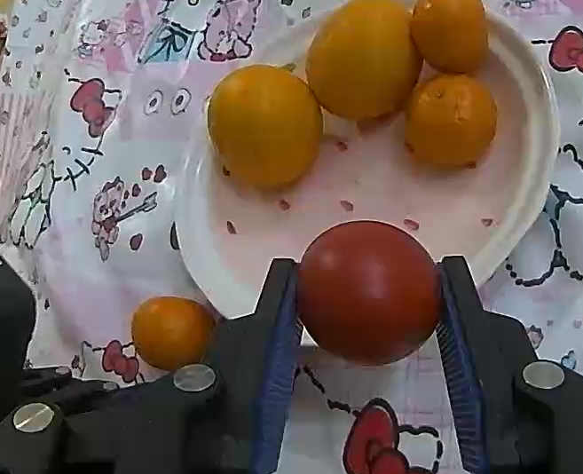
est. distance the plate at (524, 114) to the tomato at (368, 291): 162 millimetres
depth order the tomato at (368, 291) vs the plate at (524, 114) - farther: the plate
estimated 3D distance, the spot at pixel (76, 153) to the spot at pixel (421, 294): 312 millimetres
